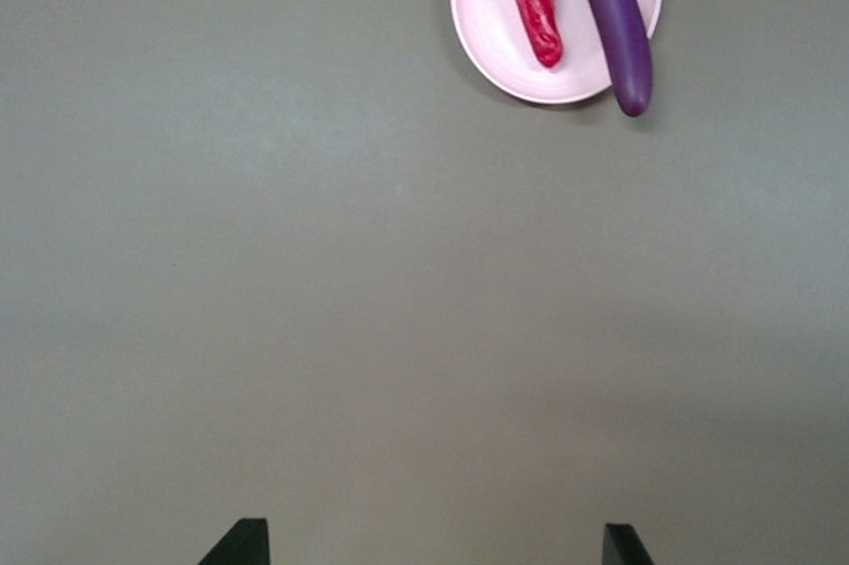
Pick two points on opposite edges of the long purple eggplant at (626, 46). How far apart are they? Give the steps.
Physical size ≈ 3.9 cm
Opposite edges: (606, 52), (648, 40)
Apparent size = √((648 − 606)² + (52 − 40)²) = 44 px
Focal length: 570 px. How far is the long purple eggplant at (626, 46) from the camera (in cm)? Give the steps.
Distance = focal length × physical size / apparent size = 570 × 3.9 / 44 = 50.5 cm
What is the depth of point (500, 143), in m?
0.589
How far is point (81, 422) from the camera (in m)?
0.667
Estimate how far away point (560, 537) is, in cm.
68.4
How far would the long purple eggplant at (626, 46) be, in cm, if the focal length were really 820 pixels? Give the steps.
Distance = focal length × physical size / apparent size = 820 × 3.9 / 44 = 72.7 cm
